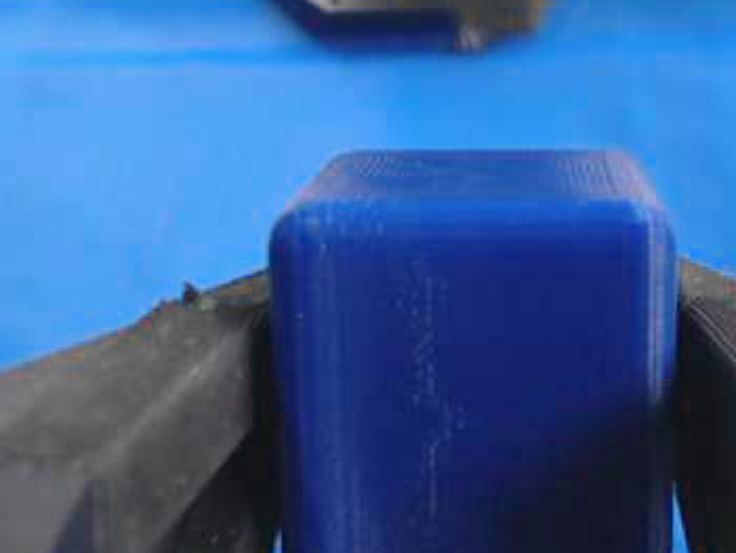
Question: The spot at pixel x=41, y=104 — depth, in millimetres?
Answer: Measured from the camera, the spot at pixel x=41, y=104 is 623 millimetres away.

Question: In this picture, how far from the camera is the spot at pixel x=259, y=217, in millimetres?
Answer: The distance between the lens and the spot at pixel x=259, y=217 is 573 millimetres.

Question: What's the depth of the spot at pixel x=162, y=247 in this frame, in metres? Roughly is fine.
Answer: Relative to the camera, the spot at pixel x=162, y=247 sits at a depth of 0.57 metres.

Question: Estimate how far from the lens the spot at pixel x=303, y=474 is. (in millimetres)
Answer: The range from the camera to the spot at pixel x=303, y=474 is 134 millimetres.

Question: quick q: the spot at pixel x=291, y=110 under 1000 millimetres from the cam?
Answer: yes

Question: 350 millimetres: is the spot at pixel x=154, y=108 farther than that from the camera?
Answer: yes

